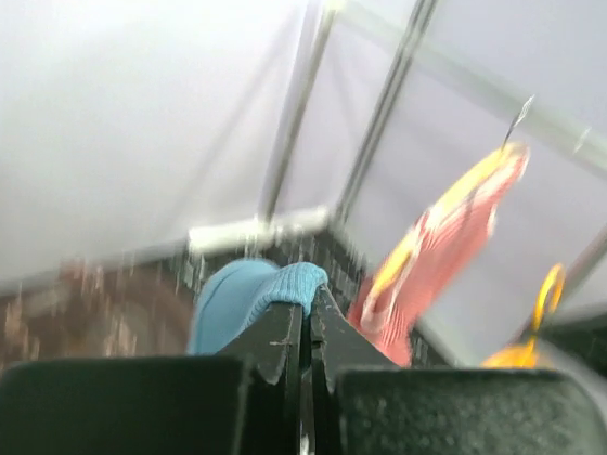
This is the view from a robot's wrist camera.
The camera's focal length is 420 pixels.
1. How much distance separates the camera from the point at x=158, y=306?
Somewhere near 73.4 cm.
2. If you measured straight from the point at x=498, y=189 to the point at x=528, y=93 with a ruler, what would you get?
Looks like 23.8 cm.
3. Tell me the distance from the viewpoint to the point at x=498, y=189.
63.9 cm.
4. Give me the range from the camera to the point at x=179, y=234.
Its depth is about 92.7 cm.
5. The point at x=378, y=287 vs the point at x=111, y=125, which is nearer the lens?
That would be the point at x=378, y=287.
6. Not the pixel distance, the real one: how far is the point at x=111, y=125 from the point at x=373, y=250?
About 69.3 cm apart.
